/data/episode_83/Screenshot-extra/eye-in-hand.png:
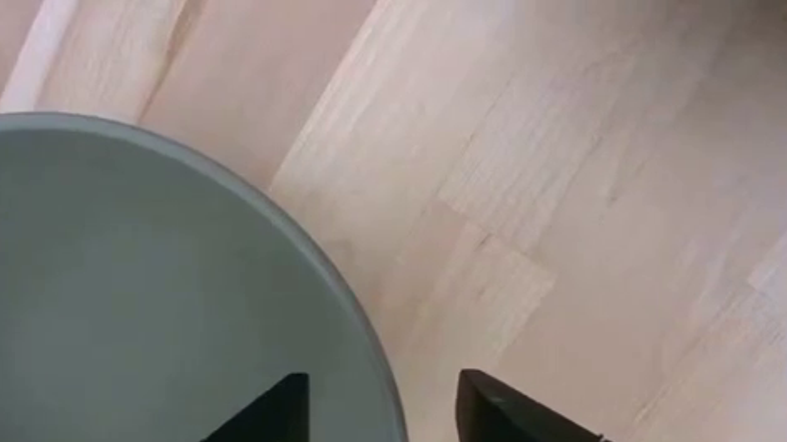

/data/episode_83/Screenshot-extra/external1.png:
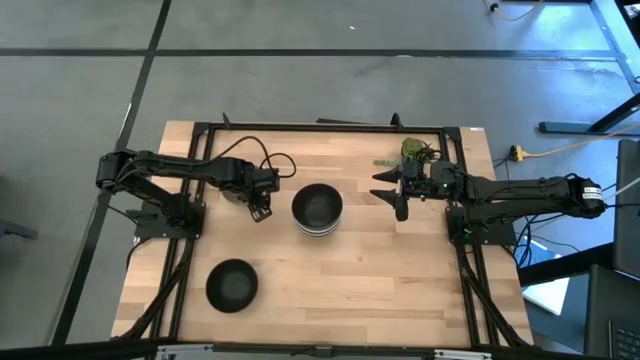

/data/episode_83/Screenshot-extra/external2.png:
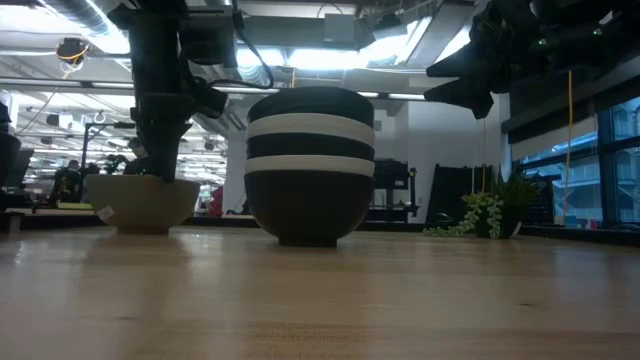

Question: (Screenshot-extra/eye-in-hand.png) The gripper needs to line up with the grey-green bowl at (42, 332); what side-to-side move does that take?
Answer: Close to 9.8 centimeters left.

